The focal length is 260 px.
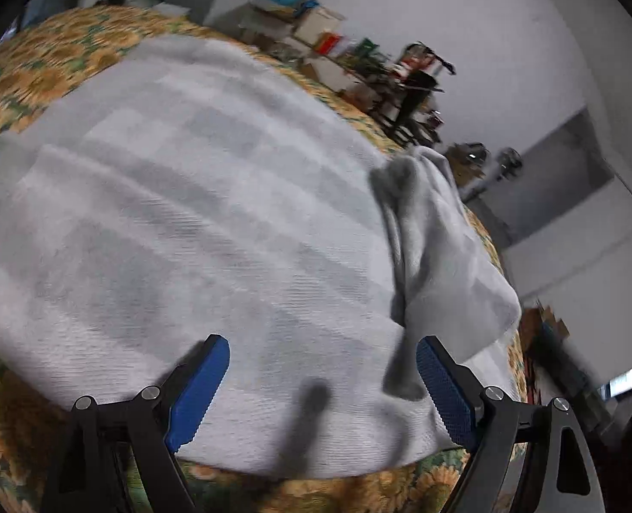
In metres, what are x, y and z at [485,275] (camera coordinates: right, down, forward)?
(0.271, 0.029, 0.361)

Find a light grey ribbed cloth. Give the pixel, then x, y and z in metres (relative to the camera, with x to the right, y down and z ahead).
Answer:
[188,213], at (-0.076, -0.026, 0.145)

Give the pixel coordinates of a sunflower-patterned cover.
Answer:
[47,58]

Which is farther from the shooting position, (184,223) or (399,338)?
(399,338)

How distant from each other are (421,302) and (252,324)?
0.517 ft

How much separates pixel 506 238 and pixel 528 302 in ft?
3.663

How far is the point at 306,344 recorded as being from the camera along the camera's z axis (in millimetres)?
150

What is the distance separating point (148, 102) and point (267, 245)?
0.165 metres

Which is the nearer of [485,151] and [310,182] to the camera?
[310,182]

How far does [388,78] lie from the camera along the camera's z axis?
1540 millimetres

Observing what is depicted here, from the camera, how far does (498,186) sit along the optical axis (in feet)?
8.777

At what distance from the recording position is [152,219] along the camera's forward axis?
0.129 m

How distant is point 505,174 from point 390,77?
1932mm

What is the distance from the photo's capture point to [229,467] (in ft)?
0.298

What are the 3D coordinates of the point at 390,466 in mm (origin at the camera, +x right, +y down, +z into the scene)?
(47, 135, 127)

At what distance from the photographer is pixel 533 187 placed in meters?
2.537

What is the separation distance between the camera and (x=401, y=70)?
1471mm

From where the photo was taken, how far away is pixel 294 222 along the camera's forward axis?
0.197 m

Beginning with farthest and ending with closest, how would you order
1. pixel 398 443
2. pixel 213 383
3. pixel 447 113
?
pixel 447 113
pixel 398 443
pixel 213 383
